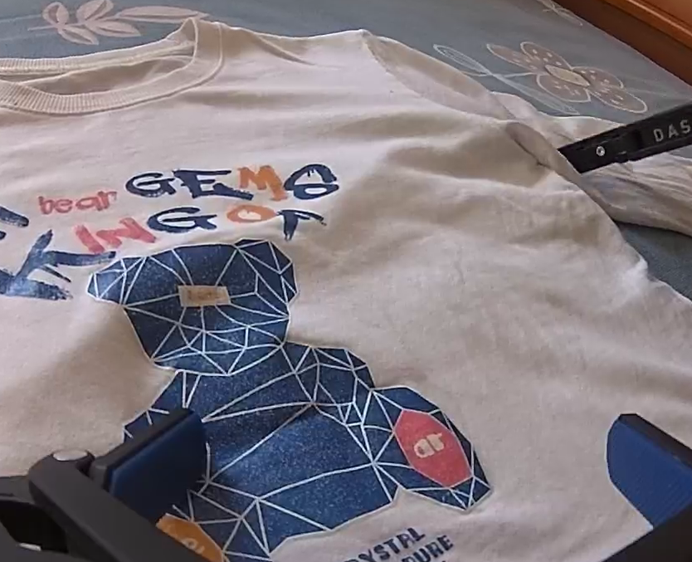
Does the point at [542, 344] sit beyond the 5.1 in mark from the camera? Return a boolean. True
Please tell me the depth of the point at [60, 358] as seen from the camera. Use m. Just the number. 0.156
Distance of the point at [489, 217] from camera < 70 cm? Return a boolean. True
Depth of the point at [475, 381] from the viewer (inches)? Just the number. 7.8
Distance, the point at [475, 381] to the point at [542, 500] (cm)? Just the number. 4.7
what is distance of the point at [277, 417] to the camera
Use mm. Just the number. 165
